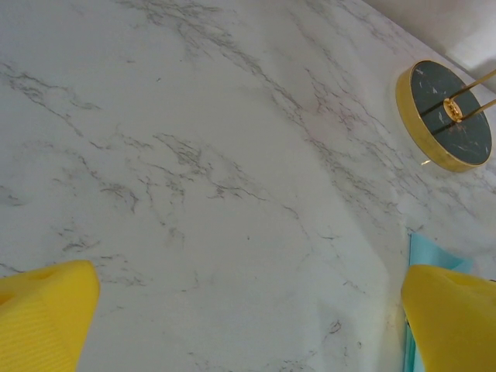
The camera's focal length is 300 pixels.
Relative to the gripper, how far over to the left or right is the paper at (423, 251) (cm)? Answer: right: 17
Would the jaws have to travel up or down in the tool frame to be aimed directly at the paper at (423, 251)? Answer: down
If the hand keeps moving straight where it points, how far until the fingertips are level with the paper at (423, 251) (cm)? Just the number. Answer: 17
